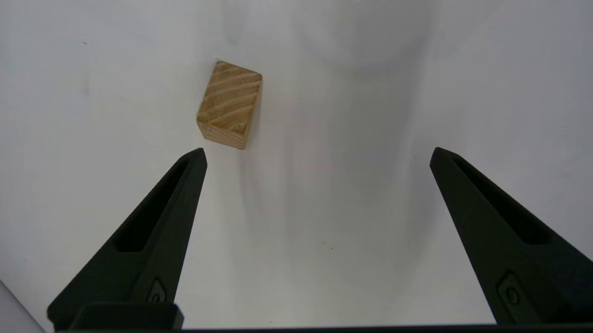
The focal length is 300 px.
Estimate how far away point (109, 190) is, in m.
0.216
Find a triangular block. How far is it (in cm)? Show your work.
Location: (229, 106)
Endpoints: (217, 143), (240, 66)
Span in the image = sqrt((240 - 217)**2 + (143 - 66)**2) = 80 px
Real span ~ 4.5 cm
Depth = focal length * real span / span in the image = 300 * 4.5 / 80 = 16.9 cm
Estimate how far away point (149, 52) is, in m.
0.159
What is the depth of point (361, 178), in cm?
19.2
